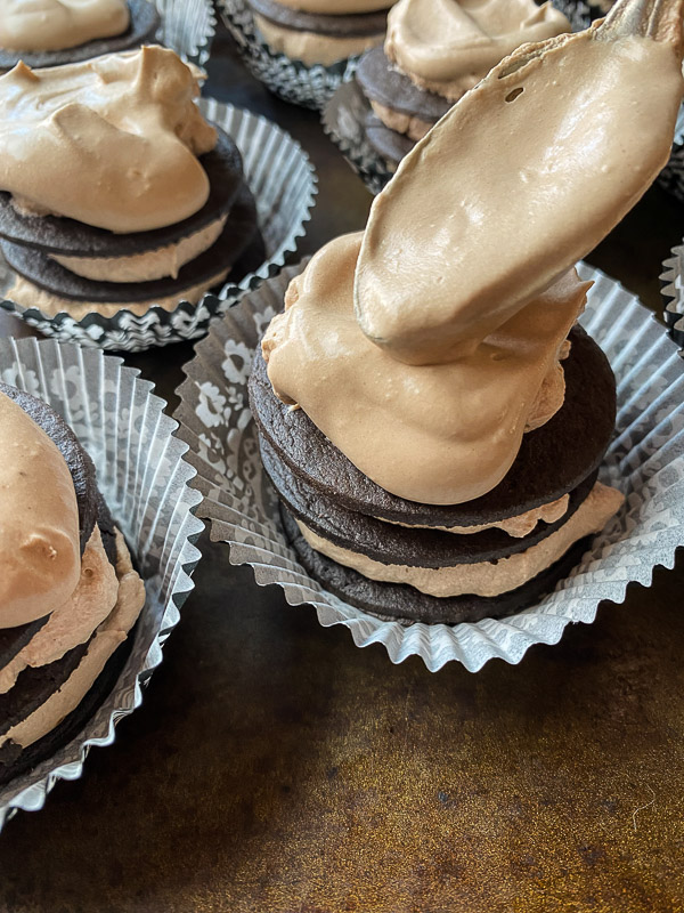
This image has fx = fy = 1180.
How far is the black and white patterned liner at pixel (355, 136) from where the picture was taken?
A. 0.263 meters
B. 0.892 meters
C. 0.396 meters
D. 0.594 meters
A
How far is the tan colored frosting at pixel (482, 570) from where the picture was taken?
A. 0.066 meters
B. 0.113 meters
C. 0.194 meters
C
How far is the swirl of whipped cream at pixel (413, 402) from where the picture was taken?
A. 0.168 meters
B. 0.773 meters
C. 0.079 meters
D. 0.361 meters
A
